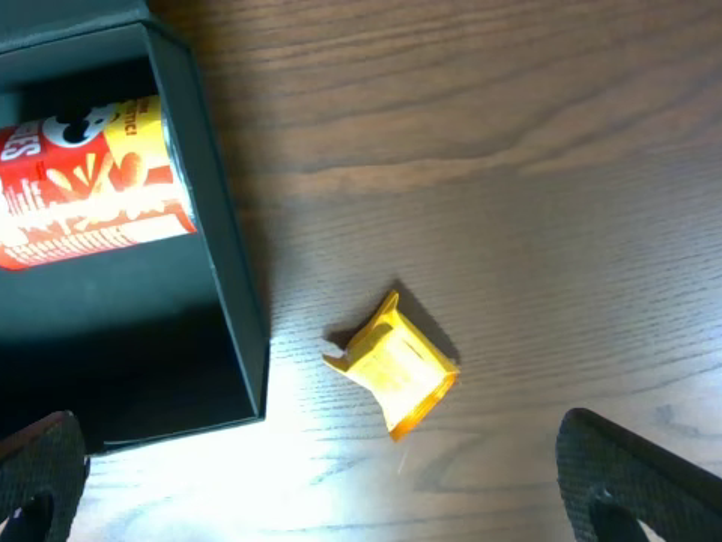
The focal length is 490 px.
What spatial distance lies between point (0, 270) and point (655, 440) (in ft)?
1.49

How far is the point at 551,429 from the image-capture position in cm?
36.0

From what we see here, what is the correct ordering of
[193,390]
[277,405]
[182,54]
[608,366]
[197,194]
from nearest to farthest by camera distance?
[197,194], [182,54], [193,390], [277,405], [608,366]

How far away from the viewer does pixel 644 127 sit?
299 mm

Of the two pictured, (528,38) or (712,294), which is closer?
(528,38)

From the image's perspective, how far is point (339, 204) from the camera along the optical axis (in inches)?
11.27

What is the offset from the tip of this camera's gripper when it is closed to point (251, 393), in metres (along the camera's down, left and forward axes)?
(0.023, 0.042, 0.131)

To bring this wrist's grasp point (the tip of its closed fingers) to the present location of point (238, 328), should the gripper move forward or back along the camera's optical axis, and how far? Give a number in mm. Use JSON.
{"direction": "forward", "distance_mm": 132}

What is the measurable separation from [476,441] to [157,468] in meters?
0.22

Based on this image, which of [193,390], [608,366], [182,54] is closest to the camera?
[182,54]

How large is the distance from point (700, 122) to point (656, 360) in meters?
0.16

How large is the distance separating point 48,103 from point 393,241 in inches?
8.12

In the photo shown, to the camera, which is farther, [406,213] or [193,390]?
[406,213]

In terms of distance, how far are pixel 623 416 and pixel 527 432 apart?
70mm

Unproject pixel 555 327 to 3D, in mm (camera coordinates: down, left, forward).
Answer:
(37, -127, 334)

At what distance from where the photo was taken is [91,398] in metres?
0.28

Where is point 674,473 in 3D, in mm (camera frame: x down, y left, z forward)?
(28, -43, 72)

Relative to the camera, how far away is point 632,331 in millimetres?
343

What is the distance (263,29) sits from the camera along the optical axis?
251mm

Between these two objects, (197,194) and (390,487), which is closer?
(197,194)

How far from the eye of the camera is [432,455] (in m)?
0.35

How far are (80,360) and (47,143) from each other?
0.15m

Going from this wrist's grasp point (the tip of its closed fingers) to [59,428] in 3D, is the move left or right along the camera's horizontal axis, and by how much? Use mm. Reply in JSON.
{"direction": "left", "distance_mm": 44}

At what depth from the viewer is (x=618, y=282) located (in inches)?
12.99

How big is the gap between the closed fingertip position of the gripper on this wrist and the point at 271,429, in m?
0.25

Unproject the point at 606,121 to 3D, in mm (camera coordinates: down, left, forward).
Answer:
(-87, -141, 295)

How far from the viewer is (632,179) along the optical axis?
0.31 metres
